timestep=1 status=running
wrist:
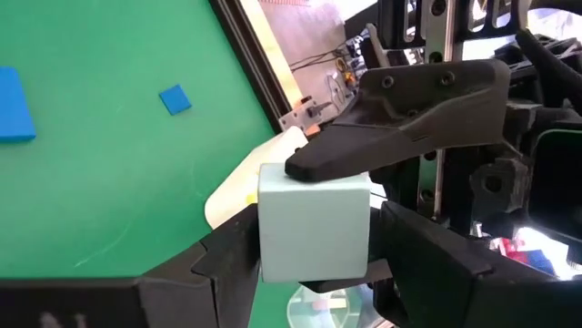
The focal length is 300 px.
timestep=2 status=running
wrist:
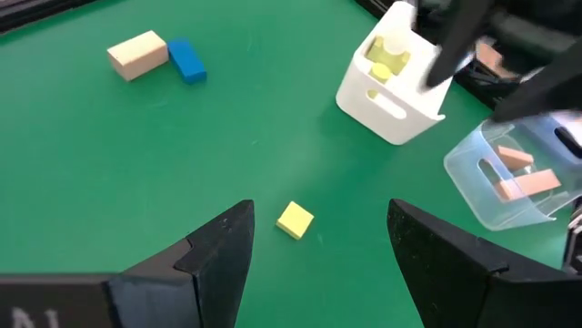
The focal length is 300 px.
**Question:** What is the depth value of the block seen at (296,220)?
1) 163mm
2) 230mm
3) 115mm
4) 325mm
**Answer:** 4)

